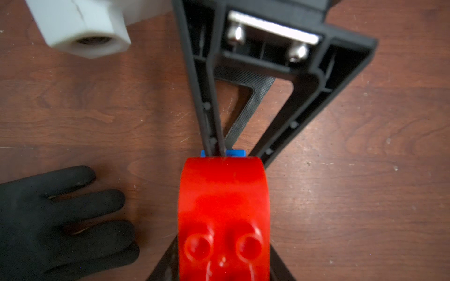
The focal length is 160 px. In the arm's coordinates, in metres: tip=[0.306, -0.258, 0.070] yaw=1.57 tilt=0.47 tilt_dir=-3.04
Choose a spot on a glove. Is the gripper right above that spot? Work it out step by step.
Glove: at (41, 254)
Going straight down, the gripper lands at: (225, 198)
Error right in the picture ≈ -0.151 m
Error up in the picture ≈ -0.034 m
Picture right, in the arm's axes = (cos(yaw), sin(yaw)) = (cos(1.57), sin(1.57)) = (0.001, 1.000)
Picture up, in the arm's axes = (-sin(yaw), cos(yaw)) = (-1.000, 0.001)
Move = error right · picture right + error up · picture up = -0.151 · (0.001, 1.000) + (-0.034) · (-1.000, 0.001) = (0.034, -0.151) m
Target = tip + move = (0.306, -0.258) + (0.034, -0.151) = (0.340, -0.409) m
Length of the move = √(0.034² + (-0.151)²) = 0.155 m
Lined up (within 0.02 m)? 0.155 ≥ 0.02, so no
